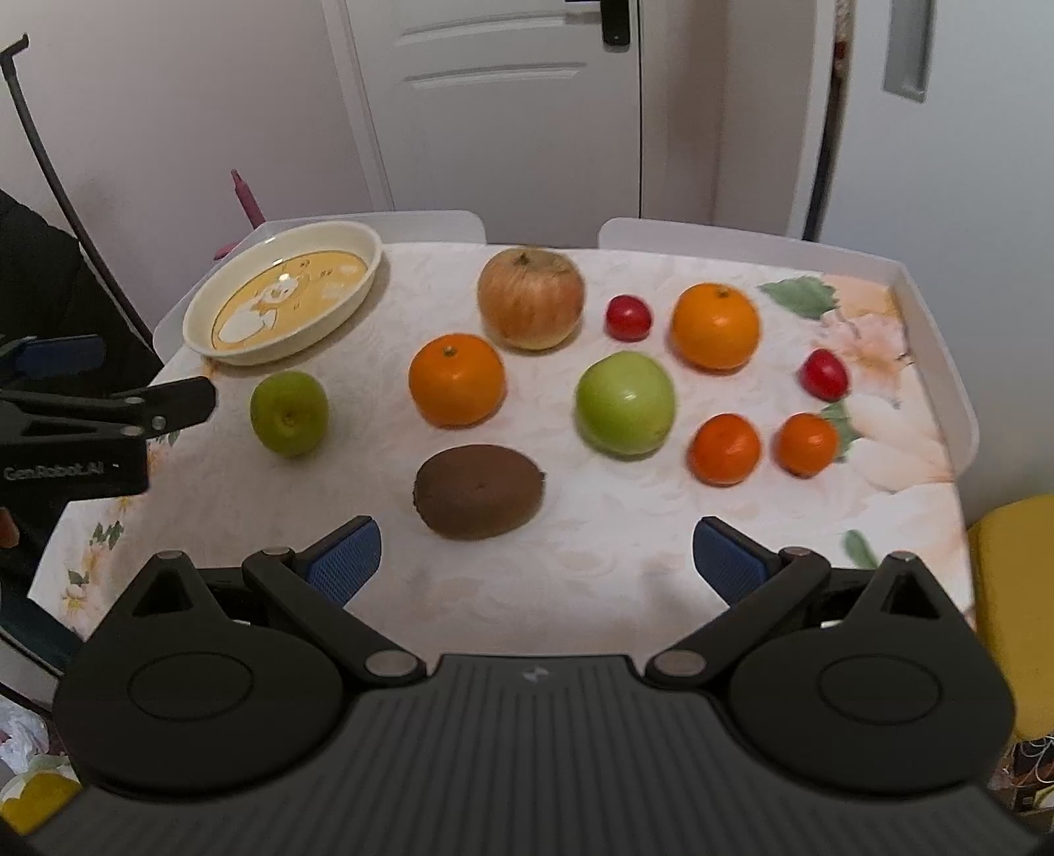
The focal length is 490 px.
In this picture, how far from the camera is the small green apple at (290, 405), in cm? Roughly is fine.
27 cm
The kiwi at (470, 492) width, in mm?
64 mm
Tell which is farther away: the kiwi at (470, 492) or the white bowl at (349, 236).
the white bowl
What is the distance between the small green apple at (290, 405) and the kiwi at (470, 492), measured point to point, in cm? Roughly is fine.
13 cm
